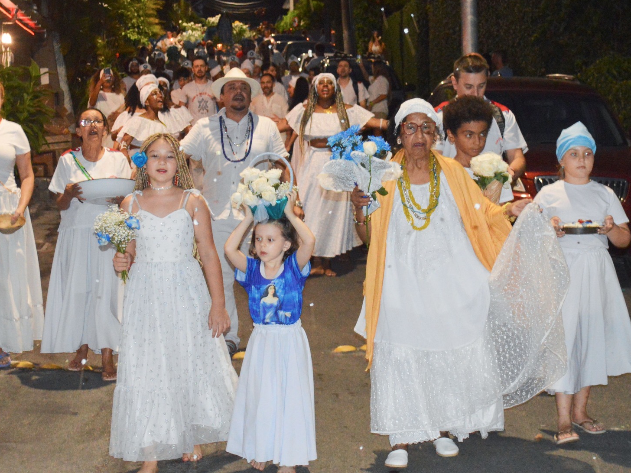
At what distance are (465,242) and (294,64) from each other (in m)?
17.4

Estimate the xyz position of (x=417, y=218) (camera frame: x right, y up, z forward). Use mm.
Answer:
(599, 106, 5769)

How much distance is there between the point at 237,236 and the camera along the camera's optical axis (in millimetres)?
5717

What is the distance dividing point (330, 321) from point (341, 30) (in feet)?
147

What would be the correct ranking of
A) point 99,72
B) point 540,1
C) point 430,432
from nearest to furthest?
point 430,432 → point 99,72 → point 540,1

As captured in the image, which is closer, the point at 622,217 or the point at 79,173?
the point at 622,217

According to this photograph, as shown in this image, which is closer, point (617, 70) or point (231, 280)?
point (231, 280)

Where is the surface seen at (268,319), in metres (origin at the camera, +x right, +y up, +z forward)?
(-0.27, -0.47, 5.56)

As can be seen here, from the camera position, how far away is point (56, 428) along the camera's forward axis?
255 inches

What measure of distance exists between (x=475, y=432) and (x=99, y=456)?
94.9 inches

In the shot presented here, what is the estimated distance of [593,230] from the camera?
5917 mm

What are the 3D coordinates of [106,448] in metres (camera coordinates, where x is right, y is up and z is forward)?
(-1.31, -1.33, 6.09)

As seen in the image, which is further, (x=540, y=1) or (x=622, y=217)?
(x=540, y=1)

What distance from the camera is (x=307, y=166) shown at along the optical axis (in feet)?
39.2

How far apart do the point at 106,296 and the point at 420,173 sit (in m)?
3.05

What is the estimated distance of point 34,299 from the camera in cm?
808

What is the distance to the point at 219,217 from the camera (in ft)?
27.2

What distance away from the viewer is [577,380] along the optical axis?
6099 mm

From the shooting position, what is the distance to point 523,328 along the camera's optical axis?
19.0ft

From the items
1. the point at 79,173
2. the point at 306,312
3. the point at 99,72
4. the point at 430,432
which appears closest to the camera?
the point at 430,432

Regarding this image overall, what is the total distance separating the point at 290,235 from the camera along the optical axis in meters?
5.65

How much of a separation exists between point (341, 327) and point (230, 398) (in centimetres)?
343

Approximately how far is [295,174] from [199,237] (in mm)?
6507
